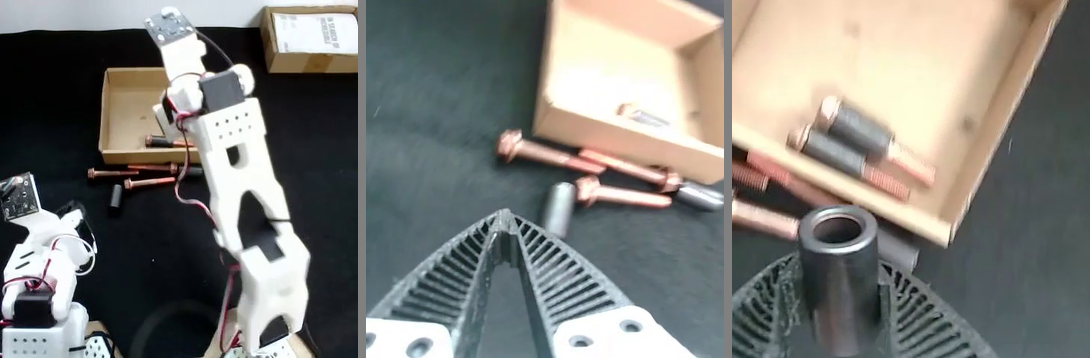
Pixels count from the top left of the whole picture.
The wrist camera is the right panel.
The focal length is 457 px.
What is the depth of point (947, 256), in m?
0.28
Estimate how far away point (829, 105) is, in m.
0.26
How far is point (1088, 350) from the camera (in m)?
0.28
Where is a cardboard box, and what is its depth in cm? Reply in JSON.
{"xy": [995, 114], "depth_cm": 26.8}
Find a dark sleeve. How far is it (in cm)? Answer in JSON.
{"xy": [840, 297], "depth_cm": 11.2}
